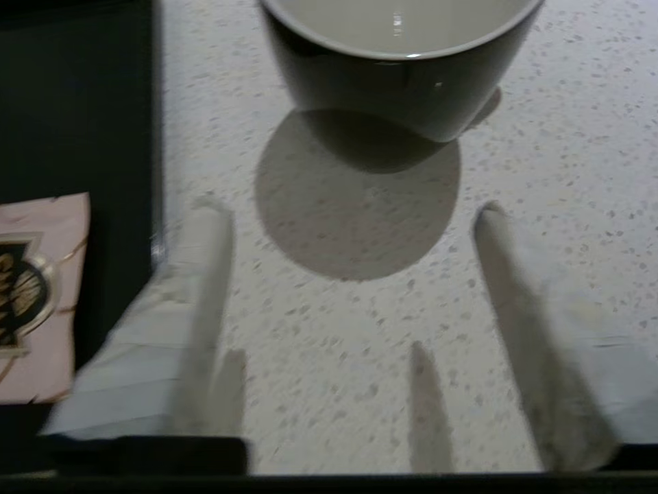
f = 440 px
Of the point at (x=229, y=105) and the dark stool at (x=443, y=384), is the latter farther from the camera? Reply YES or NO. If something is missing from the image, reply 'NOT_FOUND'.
NOT_FOUND
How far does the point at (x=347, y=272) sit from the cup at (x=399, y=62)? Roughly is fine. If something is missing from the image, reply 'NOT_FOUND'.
Going straight from the cup at (x=399, y=62) to the point at (x=347, y=272) covers 10 centimetres.
